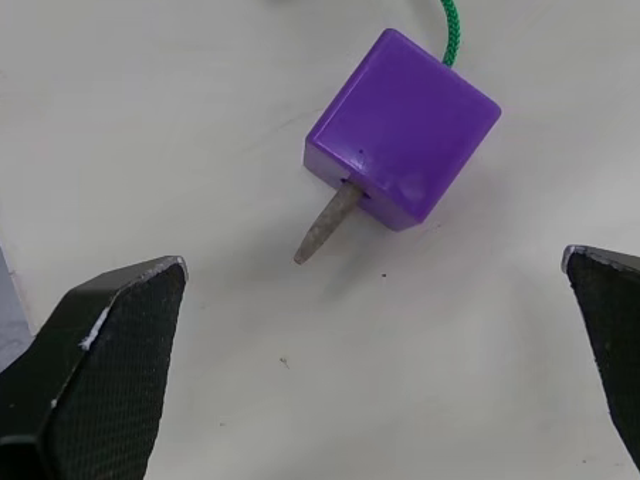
Operator: Measure the width of the purple cube from the image. Give it in centimeters. Format: JSON
Robot: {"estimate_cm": 2.9}
Operator: Compute the depth of the purple cube in camera coordinates. Give it in centimeters. Format: JSON
Robot: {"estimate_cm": 11.1}
